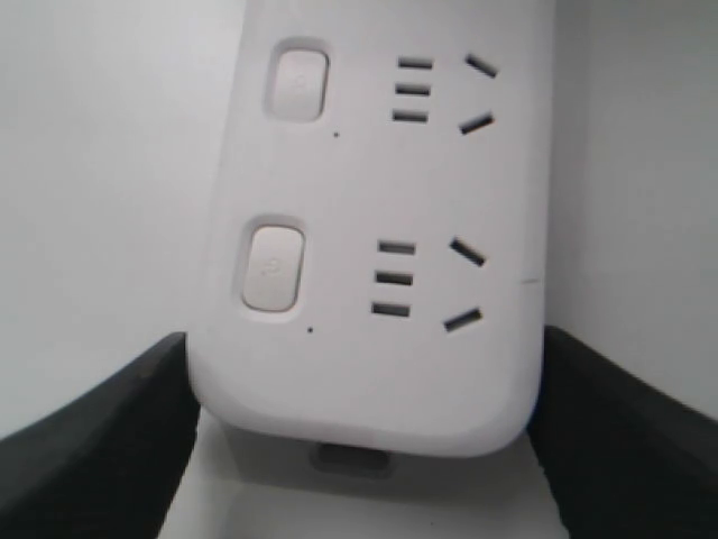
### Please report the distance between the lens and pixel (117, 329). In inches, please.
5.6 inches

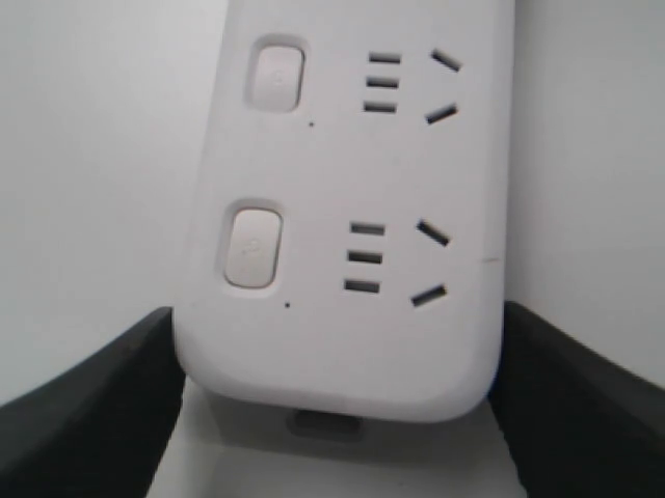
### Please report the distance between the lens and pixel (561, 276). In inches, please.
5.4 inches

